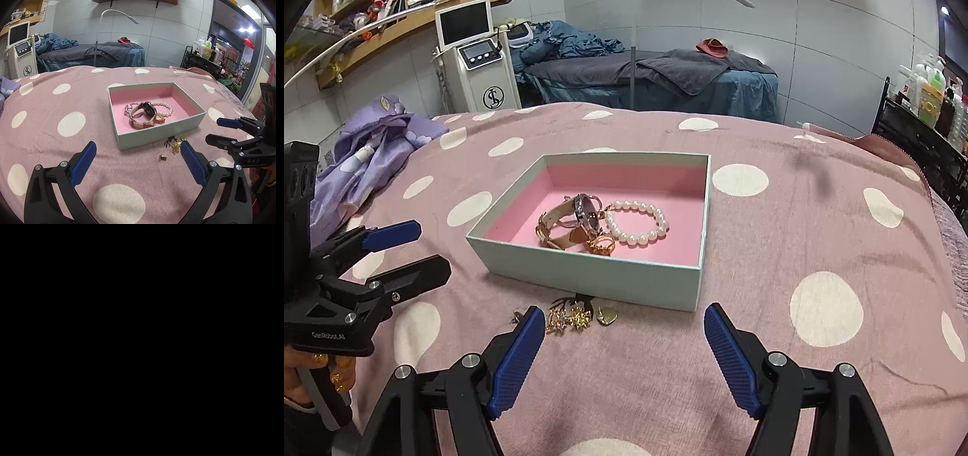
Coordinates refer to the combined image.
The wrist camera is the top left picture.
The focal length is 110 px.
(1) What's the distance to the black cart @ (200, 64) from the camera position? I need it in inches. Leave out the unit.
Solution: 30.0
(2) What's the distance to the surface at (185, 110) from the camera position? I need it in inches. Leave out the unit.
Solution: 10.8
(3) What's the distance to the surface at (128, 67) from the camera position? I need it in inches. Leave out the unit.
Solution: 19.4
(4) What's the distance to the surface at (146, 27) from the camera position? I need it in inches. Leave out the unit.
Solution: 42.5
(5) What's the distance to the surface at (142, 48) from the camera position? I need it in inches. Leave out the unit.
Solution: 42.6
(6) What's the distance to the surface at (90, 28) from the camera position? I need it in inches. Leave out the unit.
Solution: 48.1
